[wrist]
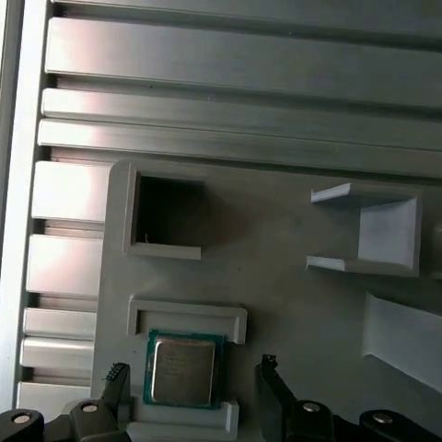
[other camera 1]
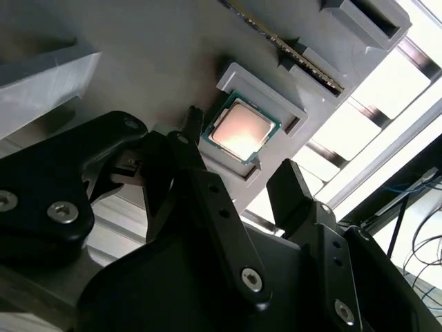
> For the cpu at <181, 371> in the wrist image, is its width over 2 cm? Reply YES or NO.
YES
